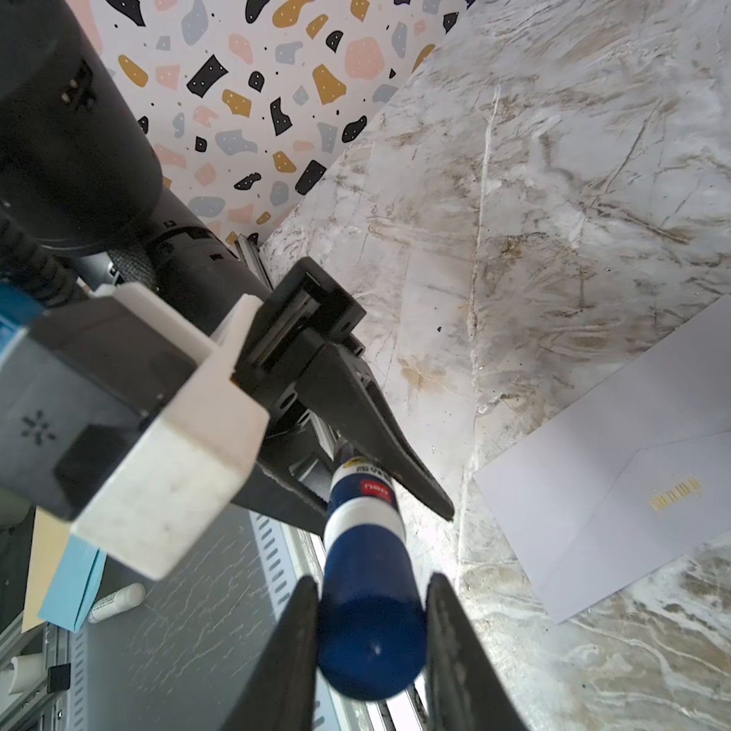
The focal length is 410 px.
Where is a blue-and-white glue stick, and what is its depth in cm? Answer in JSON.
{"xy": [371, 656], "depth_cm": 8.0}
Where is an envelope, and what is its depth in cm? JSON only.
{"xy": [724, 420], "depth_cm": 26.5}
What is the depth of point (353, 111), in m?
0.644
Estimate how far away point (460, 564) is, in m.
0.326
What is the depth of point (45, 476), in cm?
7.4
